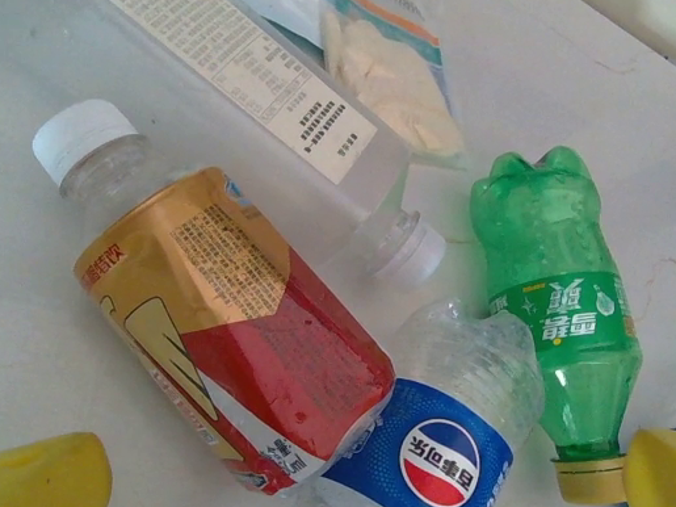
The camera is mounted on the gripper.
Would an on-camera flash light the green bottle at (x=553, y=281) more strongly than the gold-and-red labelled bottle at (x=226, y=332)? -> No.
To make the gold-and-red labelled bottle at (x=226, y=332)'s bounding box enclose the green bottle at (x=553, y=281) as well, do you extend it on the left or right side? -> Right.
Plotting raw top-origin pixel (x, y) centers on a standard y-up chart, which point sits nearer the chart's top, the white cap at (x=84, y=135) or the green bottle at (x=553, y=281)? -> The green bottle.
When shrinking the frame from the left edge only, which survives the crop longest, the green bottle at (x=553, y=281) or the gold-and-red labelled bottle at (x=226, y=332)? -> The green bottle.
